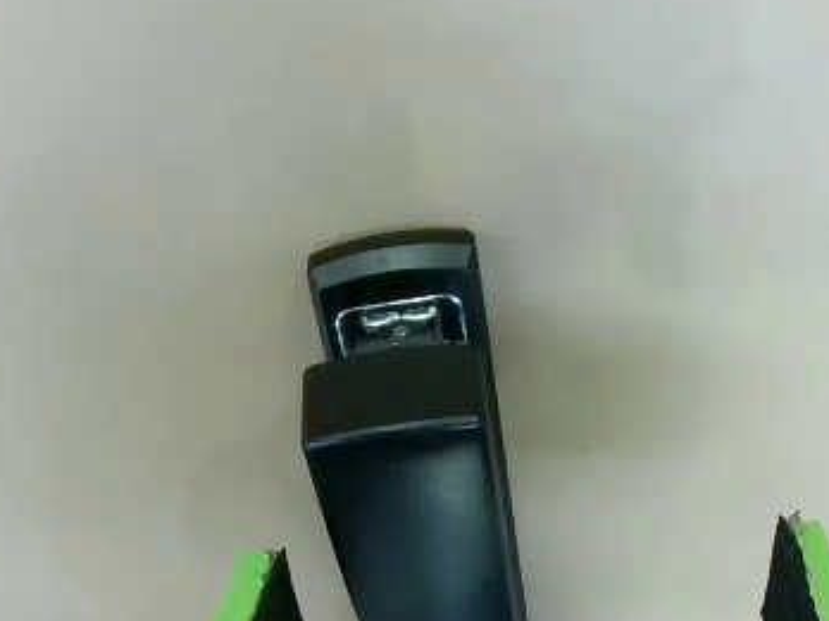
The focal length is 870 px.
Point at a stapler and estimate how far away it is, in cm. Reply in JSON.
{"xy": [415, 524], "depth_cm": 13.4}
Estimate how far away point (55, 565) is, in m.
0.201
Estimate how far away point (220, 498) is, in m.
0.194
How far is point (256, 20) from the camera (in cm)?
15.5
